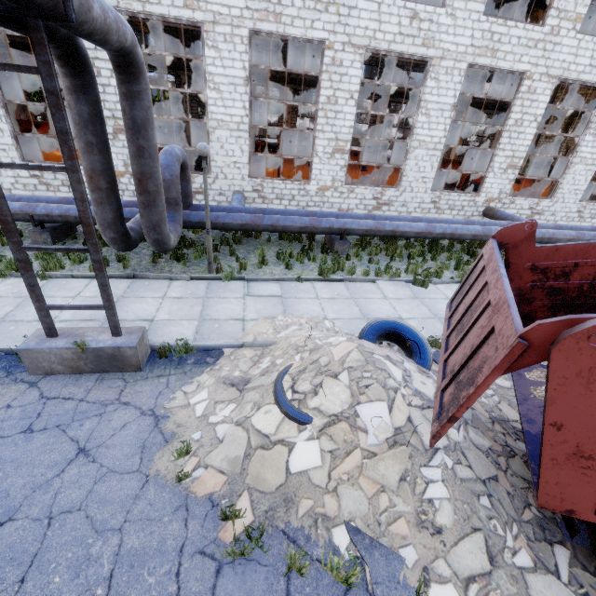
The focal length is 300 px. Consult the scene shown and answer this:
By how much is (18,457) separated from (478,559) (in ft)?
18.6

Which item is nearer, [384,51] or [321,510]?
[321,510]

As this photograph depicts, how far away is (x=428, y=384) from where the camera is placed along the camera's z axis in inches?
187

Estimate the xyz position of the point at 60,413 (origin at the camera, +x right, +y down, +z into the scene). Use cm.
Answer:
(-356, 173, 446)

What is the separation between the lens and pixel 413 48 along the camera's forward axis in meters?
11.9

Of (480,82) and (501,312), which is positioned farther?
(480,82)

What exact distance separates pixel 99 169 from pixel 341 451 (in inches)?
277

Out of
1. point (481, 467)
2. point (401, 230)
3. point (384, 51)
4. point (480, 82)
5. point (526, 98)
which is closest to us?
point (481, 467)

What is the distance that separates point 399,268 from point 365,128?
4601 cm

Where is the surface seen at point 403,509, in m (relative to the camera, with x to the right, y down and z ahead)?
(1.22, 2.44, 3.44)

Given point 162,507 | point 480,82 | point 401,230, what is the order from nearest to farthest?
point 162,507 → point 401,230 → point 480,82

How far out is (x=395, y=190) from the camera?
14.7 metres

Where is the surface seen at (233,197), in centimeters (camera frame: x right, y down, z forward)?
(-270, -417, 1241)

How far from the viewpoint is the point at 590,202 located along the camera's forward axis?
55.1 feet

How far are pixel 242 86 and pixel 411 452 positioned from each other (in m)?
13.5

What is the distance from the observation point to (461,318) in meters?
3.97

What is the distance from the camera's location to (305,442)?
12.6 ft

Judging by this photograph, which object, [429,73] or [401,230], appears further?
[429,73]

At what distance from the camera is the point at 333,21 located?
438 inches

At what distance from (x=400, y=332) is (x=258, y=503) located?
3.81 meters

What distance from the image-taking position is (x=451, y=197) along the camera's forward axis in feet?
50.2

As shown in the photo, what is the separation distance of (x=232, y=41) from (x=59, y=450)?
13.5m

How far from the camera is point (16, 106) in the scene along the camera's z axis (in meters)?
24.4
